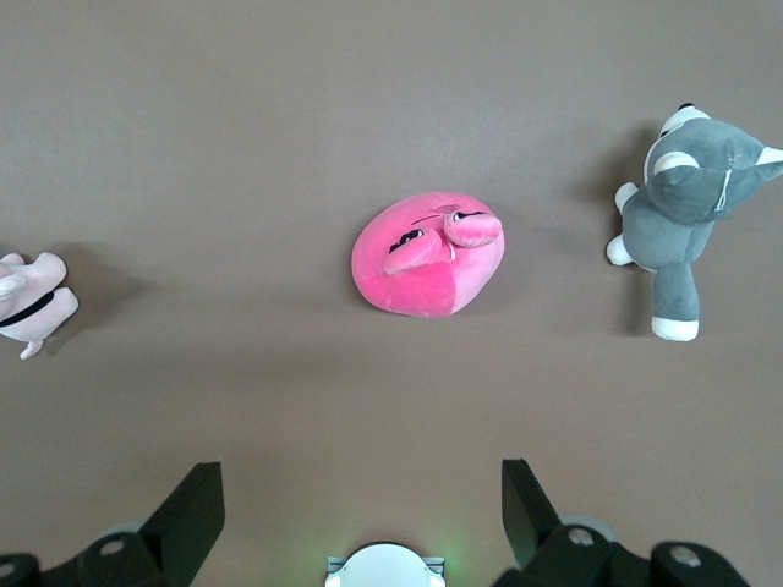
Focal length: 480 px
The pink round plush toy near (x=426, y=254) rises 169 mm from the table.
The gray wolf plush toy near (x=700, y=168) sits 497 mm from the camera.
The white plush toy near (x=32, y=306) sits 599 mm from the camera.
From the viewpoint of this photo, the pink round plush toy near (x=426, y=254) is 494 mm away.
